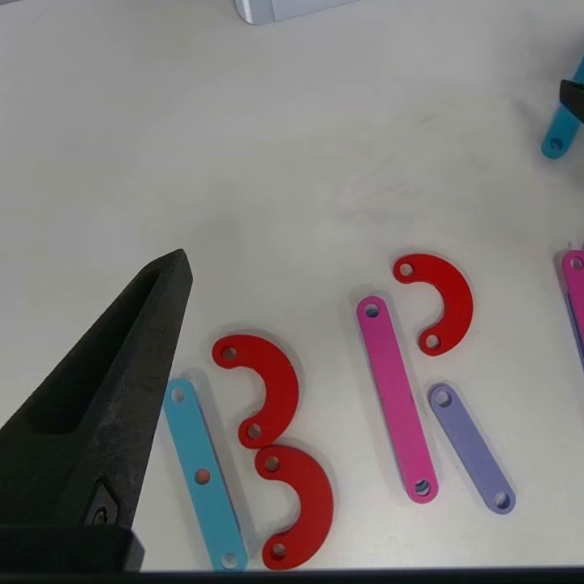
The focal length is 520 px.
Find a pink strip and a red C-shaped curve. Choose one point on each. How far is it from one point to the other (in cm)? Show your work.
Pink strip: at (371, 311), depth ≈ 34.2 cm
Red C-shaped curve: at (249, 351), depth ≈ 32.9 cm
Offset across the image ≈ 8.1 cm
Depth offset = 34.2 - 32.9 = 1.3 cm
Total distance = √(offset across the image² + depth offset²) = √(8.1² + 1.3²) = 8.2 cm
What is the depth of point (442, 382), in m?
0.34
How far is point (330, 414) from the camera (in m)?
0.33
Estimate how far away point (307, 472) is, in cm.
31.6
